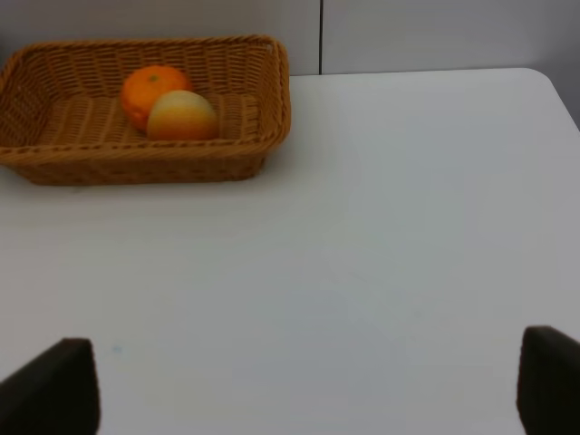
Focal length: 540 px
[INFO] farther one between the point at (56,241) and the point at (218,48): the point at (218,48)
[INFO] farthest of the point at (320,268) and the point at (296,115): the point at (296,115)
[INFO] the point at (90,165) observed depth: 50.7 centimeters
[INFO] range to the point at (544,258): 47.4 centimeters
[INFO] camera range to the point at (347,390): 39.8 centimeters
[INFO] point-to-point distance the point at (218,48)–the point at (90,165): 20.5 centimeters
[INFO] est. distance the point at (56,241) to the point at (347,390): 29.7 centimeters
